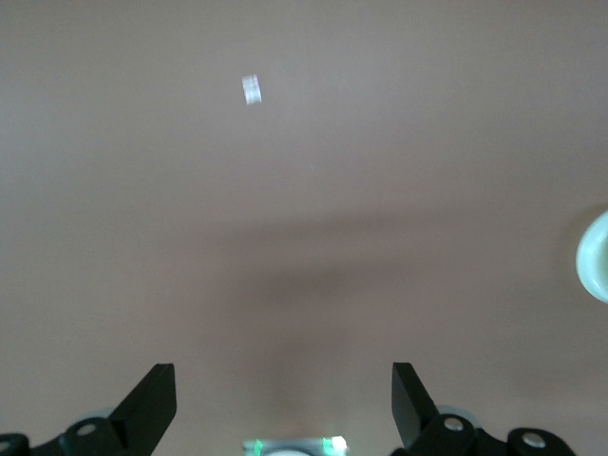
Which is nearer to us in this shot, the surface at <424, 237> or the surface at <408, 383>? the surface at <408, 383>
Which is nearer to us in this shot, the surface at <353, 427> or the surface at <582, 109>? the surface at <582, 109>
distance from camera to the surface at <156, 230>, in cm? 61.7 centimetres
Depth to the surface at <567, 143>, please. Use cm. 56.1 centimetres
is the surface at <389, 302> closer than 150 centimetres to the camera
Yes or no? yes
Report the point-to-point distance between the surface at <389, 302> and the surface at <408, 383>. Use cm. 51.6 centimetres
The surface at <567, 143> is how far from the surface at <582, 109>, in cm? 5.2 centimetres
